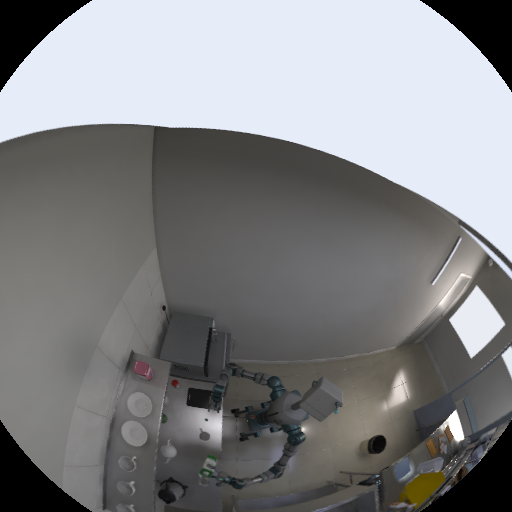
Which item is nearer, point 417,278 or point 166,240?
point 166,240

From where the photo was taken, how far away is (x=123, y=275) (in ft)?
2.53

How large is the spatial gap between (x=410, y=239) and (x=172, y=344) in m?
2.20

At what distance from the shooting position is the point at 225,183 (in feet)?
3.17

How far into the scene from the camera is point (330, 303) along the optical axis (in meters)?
1.59

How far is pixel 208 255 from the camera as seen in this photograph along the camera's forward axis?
1242 mm

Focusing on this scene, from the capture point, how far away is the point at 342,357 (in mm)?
2445

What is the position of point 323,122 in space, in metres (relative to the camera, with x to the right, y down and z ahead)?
(0.043, -0.085, 0.089)

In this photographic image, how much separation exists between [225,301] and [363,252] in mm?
1206

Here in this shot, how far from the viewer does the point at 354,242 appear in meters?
1.22

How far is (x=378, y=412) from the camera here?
1.63 meters

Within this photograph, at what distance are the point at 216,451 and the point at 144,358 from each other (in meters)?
0.90

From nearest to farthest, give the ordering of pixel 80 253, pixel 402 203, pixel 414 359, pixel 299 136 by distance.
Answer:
pixel 299 136
pixel 80 253
pixel 402 203
pixel 414 359

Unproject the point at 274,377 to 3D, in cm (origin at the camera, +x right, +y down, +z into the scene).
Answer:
(13.0, 85.6, 109.0)

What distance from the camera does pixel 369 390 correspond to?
6.527 ft

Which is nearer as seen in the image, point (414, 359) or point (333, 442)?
point (333, 442)

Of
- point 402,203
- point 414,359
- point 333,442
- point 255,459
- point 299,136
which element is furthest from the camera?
point 414,359

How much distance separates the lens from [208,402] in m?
1.09

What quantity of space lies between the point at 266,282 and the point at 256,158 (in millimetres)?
894

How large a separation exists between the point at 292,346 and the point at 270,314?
781 mm

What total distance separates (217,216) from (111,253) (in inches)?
25.36

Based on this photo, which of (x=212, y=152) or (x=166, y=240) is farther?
(x=166, y=240)

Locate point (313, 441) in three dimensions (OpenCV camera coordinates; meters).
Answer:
(0.727, 2.344, 1.374)
